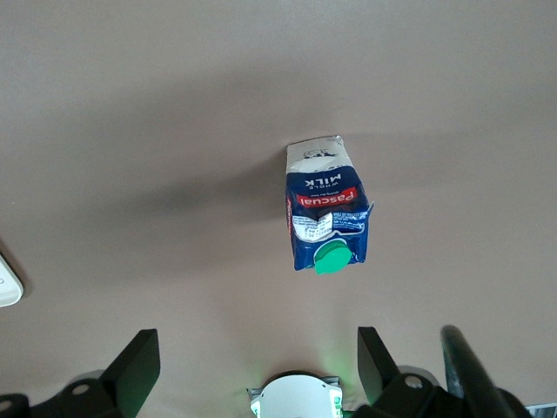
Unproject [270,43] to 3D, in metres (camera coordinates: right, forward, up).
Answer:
(-0.012, 0.394, 0.196)

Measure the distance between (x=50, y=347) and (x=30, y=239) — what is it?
0.238 m

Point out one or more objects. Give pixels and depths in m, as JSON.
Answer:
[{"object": "milk", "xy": [326, 213], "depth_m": 0.281}]

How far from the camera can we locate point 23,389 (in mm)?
662

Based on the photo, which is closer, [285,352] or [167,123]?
[167,123]

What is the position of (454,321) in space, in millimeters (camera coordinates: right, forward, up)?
(320, 614, -205)

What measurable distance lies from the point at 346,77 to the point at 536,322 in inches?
22.93

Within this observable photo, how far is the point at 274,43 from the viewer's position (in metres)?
0.394

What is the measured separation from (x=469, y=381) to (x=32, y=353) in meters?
0.760

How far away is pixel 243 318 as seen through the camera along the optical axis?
0.592m

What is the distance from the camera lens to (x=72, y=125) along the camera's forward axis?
16.94 inches

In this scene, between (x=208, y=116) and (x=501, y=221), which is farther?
(x=501, y=221)

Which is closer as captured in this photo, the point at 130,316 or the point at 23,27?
the point at 23,27

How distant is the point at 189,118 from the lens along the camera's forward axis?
0.432 metres

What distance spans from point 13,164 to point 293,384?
58.4 cm

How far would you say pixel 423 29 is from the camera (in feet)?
1.284

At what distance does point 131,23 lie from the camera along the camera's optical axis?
1.245 feet

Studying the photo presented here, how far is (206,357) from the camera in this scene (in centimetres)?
63.7
